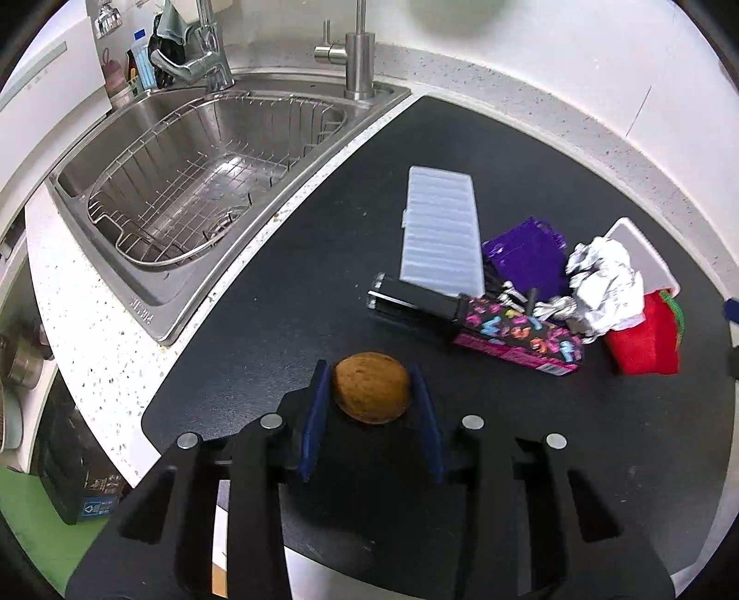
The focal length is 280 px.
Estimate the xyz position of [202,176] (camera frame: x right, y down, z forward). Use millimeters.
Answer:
(-295, -218, 407)

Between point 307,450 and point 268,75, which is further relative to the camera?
point 268,75

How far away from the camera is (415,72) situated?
0.315 m

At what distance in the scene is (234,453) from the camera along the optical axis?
63 millimetres

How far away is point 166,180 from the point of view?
0.355 metres

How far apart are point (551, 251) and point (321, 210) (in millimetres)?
166

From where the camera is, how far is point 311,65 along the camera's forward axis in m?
0.362

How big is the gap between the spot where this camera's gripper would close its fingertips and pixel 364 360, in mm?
11

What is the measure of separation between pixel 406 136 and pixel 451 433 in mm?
262

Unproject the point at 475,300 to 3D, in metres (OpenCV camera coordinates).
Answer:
(0.054, 0.001, 0.138)

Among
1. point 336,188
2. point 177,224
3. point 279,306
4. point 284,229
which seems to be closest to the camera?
point 279,306

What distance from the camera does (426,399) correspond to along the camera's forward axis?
96 mm

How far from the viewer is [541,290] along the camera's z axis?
0.508ft

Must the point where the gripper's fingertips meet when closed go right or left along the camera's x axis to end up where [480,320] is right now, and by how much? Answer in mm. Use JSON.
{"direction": "right", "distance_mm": 55}

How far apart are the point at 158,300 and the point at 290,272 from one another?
99mm

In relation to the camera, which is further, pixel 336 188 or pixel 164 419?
pixel 336 188

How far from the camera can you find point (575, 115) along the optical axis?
9.69 inches

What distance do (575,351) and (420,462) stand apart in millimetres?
102

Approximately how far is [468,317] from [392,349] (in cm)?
4.3

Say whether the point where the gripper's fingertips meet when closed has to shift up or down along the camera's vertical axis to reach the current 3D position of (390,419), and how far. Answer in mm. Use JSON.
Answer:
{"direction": "down", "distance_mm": 19}

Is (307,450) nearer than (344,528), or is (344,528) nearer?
(307,450)

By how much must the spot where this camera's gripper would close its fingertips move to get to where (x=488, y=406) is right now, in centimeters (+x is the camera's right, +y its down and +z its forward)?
(6.3, 2.2, 0.2)

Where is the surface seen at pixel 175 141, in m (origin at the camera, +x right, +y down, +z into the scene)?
(-0.321, -0.261, 0.334)

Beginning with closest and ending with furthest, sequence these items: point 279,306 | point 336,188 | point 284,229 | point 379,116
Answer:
point 279,306 < point 284,229 < point 336,188 < point 379,116

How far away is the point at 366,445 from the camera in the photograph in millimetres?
123

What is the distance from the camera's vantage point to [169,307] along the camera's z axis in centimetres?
14.7

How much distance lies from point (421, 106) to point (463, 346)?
0.295 meters
